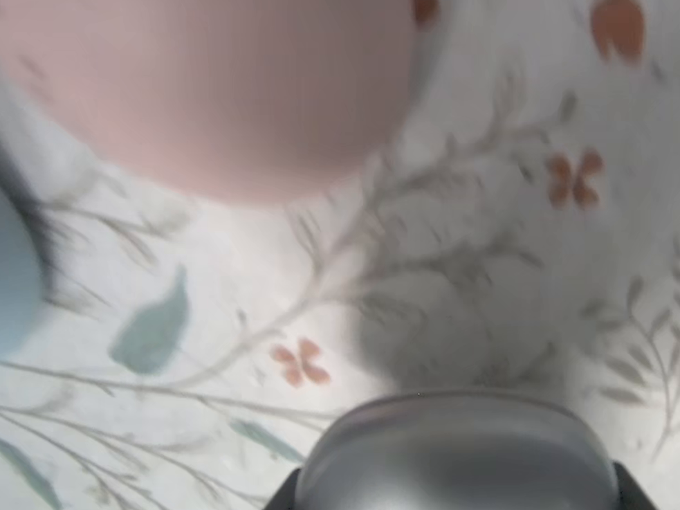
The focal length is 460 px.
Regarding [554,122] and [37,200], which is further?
[37,200]

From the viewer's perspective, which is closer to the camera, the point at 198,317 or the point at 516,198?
the point at 516,198

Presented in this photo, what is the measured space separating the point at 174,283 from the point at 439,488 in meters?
0.074

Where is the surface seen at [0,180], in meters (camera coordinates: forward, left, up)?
(0.118, 0.069, 0.015)

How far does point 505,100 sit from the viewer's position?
79 millimetres

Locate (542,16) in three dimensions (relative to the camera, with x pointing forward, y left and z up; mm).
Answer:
(71, -34, 38)

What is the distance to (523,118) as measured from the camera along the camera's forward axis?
0.079 metres

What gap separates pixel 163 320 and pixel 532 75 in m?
0.099

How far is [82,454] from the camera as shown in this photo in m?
0.156

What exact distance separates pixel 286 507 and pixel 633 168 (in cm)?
8.5

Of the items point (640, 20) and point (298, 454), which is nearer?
point (640, 20)

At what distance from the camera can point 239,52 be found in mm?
60

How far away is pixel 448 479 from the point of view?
0.073m

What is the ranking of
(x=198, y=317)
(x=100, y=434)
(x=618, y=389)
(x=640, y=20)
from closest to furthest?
1. (x=640, y=20)
2. (x=618, y=389)
3. (x=198, y=317)
4. (x=100, y=434)

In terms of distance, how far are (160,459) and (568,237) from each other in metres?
0.125

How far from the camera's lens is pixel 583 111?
0.247 feet

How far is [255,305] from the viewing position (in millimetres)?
116

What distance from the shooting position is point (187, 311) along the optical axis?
4.78 inches

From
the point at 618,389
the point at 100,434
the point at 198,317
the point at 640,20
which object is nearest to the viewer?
the point at 640,20

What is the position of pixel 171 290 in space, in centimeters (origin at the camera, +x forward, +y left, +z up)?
(12.0, 3.6, -0.7)

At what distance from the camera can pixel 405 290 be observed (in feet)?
0.337

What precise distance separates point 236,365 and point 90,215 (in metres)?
0.045
